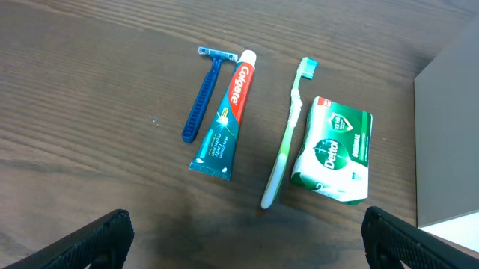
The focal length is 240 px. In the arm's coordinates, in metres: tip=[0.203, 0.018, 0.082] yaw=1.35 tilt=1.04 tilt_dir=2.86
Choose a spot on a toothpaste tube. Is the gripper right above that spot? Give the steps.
Toothpaste tube: pixel (212, 161)
Spot straight below the gripper: (225, 253)
Error right in the image ≈ -0.014 m
Error up in the image ≈ 0.069 m
Image right, in the arm's axes = (cos(yaw), sin(yaw)) = (cos(1.35), sin(1.35)) = (0.219, 0.976)
Image up, in the arm's axes = (-sin(yaw), cos(yaw)) = (-0.976, 0.219)
Move = error right * image right + error up * image up = -0.014 * (0.219, 0.976) + 0.069 * (-0.976, 0.219) = (-0.070, 0.001) m
New position = tip + move = (0.203, 0.018) + (-0.070, 0.001) = (0.133, 0.019) m
Length of the move = sqrt((-0.070)^2 + 0.001^2) = 0.070 m
Lined up (within 0.02 m)? 0.070 >= 0.02, so no
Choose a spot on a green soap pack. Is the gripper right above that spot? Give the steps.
Green soap pack: pixel (330, 170)
Spot straight below the gripper: (225, 253)
Error right in the image ≈ 0.077 m
Error up in the image ≈ 0.056 m
Image right, in the arm's axes = (cos(yaw), sin(yaw)) = (cos(1.35), sin(1.35)) = (0.219, 0.976)
Image up, in the arm's axes = (-sin(yaw), cos(yaw)) = (-0.976, 0.219)
Move = error right * image right + error up * image up = 0.077 * (0.219, 0.976) + 0.056 * (-0.976, 0.219) = (-0.038, 0.087) m
New position = tip + move = (0.203, 0.018) + (-0.038, 0.087) = (0.165, 0.105) m
Length of the move = sqrt((-0.038)^2 + 0.087^2) = 0.095 m
Lined up (within 0.02 m)? 0.095 >= 0.02, so no
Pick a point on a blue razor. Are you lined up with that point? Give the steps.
Blue razor: pixel (218, 55)
Spot straight below the gripper: (225, 253)
Error right in the image ≈ -0.017 m
Error up in the image ≈ 0.199 m
Image right, in the arm's axes = (cos(yaw), sin(yaw)) = (cos(1.35), sin(1.35)) = (0.219, 0.976)
Image up, in the arm's axes = (-sin(yaw), cos(yaw)) = (-0.976, 0.219)
Move = error right * image right + error up * image up = -0.017 * (0.219, 0.976) + 0.199 * (-0.976, 0.219) = (-0.198, 0.027) m
New position = tip + move = (0.203, 0.018) + (-0.198, 0.027) = (0.005, 0.045) m
Length of the move = sqrt((-0.198)^2 + 0.027^2) = 0.200 m
Lined up (within 0.02 m)? 0.200 >= 0.02, so no
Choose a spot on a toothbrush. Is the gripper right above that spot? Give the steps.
Toothbrush: pixel (308, 64)
Spot straight below the gripper: (225, 253)
Error right in the image ≈ 0.086 m
Error up in the image ≈ 0.197 m
Image right, in the arm's axes = (cos(yaw), sin(yaw)) = (cos(1.35), sin(1.35)) = (0.219, 0.976)
Image up, in the arm's axes = (-sin(yaw), cos(yaw)) = (-0.976, 0.219)
Move = error right * image right + error up * image up = 0.086 * (0.219, 0.976) + 0.197 * (-0.976, 0.219) = (-0.173, 0.127) m
New position = tip + move = (0.203, 0.018) + (-0.173, 0.127) = (0.030, 0.145) m
Length of the move = sqrt((-0.173)^2 + 0.127^2) = 0.215 m
Lined up (within 0.02 m)? 0.215 >= 0.02, so no
